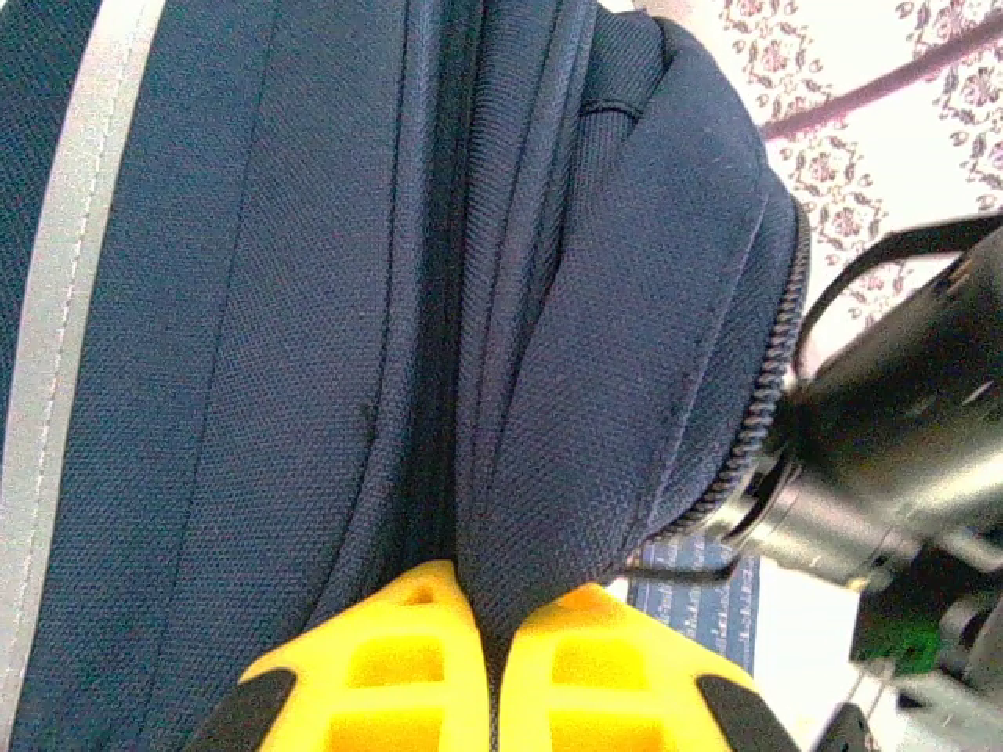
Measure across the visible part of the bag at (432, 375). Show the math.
Physical size ≈ 9.6 cm
Endpoints: (77, 375), (781, 375)
Apparent size = 781 - 77 = 704 px
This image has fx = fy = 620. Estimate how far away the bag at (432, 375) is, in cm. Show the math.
Distance from the camera = focal length × physical size / apparent size = 620 × 9.6 / 704 = 8.5 cm
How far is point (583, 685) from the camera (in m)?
0.072
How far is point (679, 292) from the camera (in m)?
0.072
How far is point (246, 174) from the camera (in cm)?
9.1
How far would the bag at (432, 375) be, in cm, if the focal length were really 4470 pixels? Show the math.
Distance from the camera = focal length × physical size / apparent size = 4470 × 9.6 / 704 = 61.0 cm
